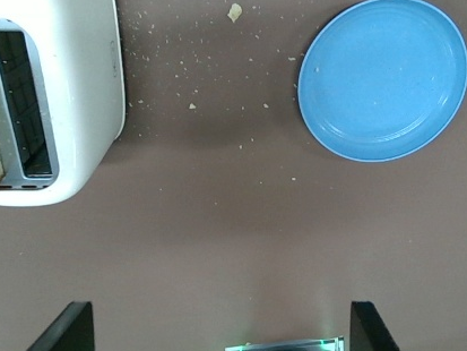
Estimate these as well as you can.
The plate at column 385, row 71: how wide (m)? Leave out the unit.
0.198
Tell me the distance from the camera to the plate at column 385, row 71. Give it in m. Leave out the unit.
0.515
